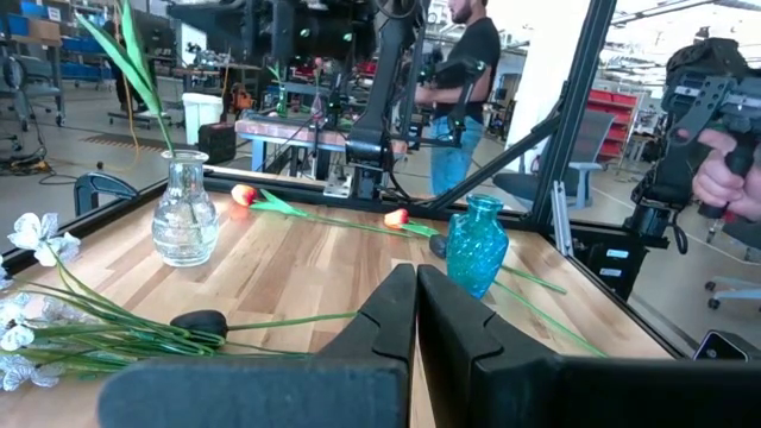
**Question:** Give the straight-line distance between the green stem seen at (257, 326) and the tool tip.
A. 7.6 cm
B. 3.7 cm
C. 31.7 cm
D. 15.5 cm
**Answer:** C

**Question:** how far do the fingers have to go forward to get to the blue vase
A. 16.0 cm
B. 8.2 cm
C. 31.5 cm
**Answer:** C

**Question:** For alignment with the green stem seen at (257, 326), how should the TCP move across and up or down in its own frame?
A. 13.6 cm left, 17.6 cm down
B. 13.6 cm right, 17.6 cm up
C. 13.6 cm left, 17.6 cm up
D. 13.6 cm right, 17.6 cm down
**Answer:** A

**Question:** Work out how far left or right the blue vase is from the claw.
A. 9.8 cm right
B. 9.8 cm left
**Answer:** A

